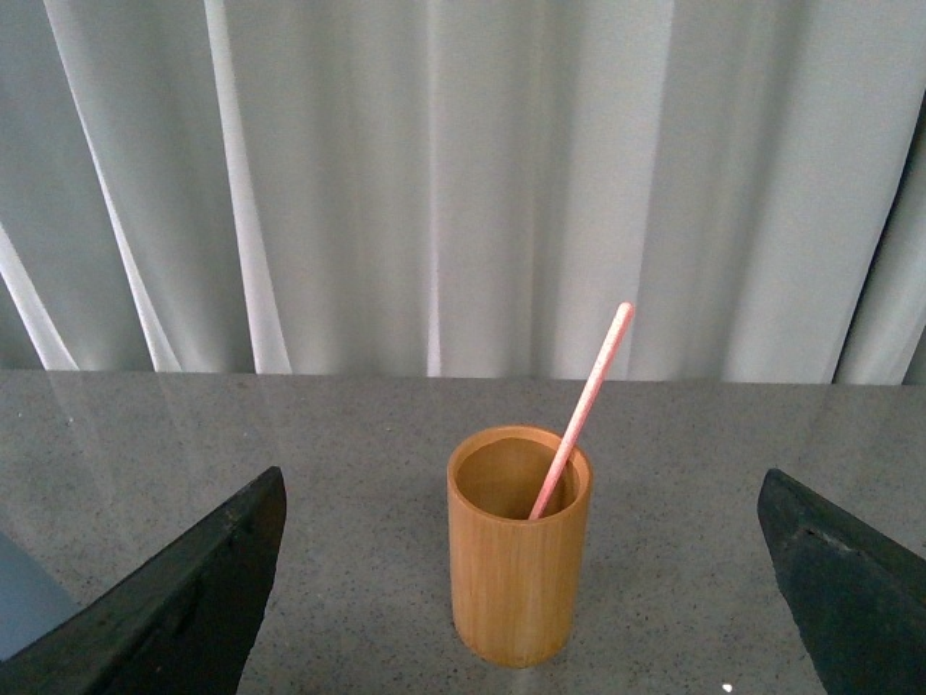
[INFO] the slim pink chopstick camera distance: 30.9 centimetres
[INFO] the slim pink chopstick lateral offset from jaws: 7.9 centimetres to the right
